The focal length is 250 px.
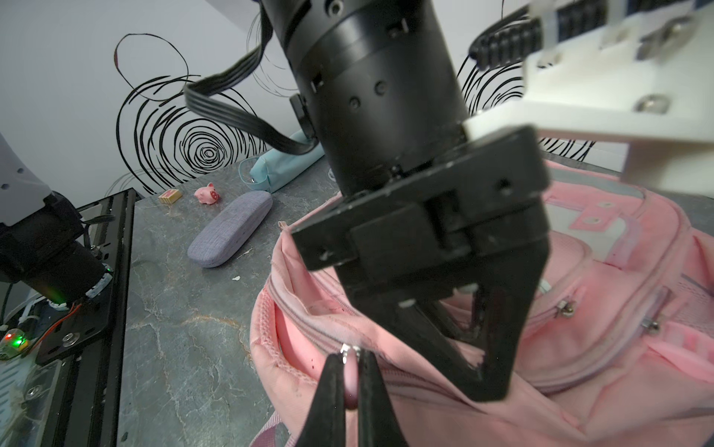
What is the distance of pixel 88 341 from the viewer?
0.293m

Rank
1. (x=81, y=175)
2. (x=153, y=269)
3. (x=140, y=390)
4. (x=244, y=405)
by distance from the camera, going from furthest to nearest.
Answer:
(x=81, y=175) > (x=153, y=269) > (x=140, y=390) > (x=244, y=405)

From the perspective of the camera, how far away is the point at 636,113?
2.74 inches

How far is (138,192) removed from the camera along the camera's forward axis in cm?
59.7

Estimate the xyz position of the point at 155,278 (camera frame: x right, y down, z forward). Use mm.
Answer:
(-284, 77, 366)

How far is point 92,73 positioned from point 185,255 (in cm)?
40.7

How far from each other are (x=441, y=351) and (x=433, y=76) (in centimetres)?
9.3

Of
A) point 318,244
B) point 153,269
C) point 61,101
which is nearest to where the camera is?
point 318,244

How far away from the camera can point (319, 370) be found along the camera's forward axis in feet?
0.489

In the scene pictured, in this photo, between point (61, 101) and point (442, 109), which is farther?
point (61, 101)

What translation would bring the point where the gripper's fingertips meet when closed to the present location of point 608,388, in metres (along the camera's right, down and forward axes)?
(0.123, 0.023, 0.023)

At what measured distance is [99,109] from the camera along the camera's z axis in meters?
0.507

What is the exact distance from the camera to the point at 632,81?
0.235 ft

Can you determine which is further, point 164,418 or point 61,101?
point 61,101

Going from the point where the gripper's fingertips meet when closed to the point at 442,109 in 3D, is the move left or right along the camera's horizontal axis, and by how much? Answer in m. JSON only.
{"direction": "right", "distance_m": 0.030}

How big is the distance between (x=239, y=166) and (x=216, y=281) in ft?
1.094

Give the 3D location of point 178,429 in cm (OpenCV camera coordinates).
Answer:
(-15.2, 17.3, 22.2)

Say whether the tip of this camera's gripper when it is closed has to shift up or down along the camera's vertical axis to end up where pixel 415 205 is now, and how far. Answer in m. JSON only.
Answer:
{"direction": "up", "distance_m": 0.054}

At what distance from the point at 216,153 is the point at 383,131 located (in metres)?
0.695

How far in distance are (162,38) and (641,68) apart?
716mm

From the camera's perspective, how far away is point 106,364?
0.910ft

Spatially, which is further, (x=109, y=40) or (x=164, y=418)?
(x=109, y=40)

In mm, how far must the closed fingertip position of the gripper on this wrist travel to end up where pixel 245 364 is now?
211

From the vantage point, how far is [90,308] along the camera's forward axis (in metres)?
0.324

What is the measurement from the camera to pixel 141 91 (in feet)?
1.735

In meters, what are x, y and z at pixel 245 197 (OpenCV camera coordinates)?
(-0.176, -0.039, 0.424)
